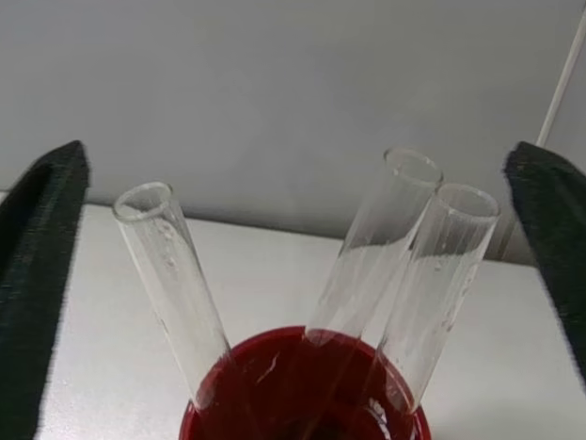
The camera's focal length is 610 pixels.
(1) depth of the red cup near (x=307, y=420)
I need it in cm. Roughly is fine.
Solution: About 25 centimetres from the camera.
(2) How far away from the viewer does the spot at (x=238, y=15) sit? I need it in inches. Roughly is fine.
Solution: Its depth is about 10 inches.
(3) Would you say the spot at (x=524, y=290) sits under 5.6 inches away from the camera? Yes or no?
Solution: no
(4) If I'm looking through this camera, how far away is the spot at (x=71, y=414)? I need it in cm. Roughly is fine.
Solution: Looks like 31 centimetres.
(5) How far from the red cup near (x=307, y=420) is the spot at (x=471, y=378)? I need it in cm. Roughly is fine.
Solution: Somewhere around 10 centimetres.
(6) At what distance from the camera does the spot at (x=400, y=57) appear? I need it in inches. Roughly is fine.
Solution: 10 inches, roughly.
